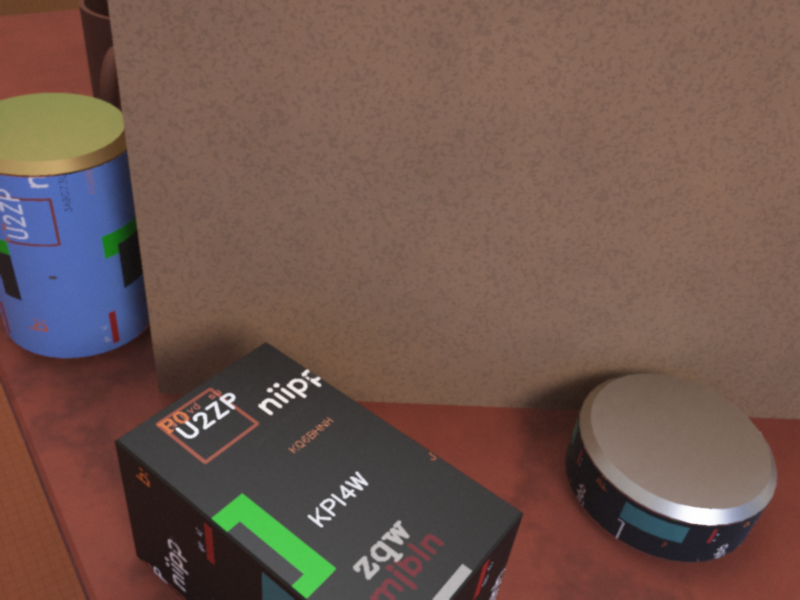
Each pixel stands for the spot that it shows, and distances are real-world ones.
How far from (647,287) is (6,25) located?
63.4 cm

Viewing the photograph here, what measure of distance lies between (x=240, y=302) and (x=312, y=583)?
14.6 cm

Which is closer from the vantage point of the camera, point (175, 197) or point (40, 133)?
point (175, 197)

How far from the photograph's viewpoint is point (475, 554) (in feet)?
0.781

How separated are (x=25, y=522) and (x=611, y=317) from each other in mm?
1122

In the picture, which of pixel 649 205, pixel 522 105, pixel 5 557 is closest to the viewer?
pixel 522 105

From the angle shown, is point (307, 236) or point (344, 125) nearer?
point (344, 125)

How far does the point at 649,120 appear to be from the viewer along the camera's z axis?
290 millimetres

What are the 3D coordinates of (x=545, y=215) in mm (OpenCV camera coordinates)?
(60, -35, 315)

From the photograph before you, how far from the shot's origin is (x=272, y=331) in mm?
348

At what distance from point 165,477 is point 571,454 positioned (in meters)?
0.181

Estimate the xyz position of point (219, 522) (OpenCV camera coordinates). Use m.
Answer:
(-0.056, 0.069, 0.238)

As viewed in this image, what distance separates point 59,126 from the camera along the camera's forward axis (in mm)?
338

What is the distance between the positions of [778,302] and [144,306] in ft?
0.995

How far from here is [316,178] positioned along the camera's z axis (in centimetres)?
30.0

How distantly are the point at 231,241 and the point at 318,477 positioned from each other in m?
0.112

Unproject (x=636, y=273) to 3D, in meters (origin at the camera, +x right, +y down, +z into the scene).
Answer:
(0.103, -0.012, 0.336)

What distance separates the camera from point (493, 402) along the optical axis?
38.3 centimetres

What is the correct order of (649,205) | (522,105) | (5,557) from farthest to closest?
(5,557) > (649,205) > (522,105)

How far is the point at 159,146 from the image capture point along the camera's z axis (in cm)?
28.9

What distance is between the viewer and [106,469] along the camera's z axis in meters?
0.332

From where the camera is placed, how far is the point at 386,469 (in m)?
0.260

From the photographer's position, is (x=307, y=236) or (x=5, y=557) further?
(x=5, y=557)
